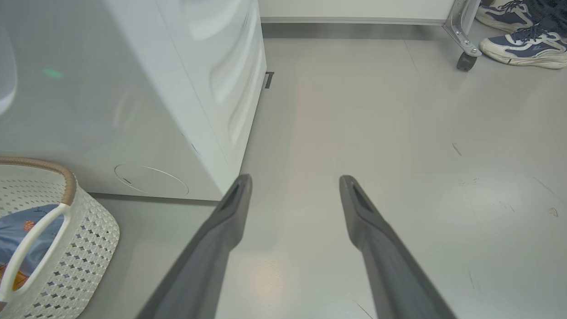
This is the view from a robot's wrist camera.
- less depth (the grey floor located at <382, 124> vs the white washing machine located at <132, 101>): white washing machine
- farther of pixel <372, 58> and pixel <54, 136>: pixel <372, 58>
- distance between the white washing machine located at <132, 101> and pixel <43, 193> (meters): 0.348
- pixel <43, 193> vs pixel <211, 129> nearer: pixel <211, 129>
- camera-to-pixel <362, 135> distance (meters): 0.512
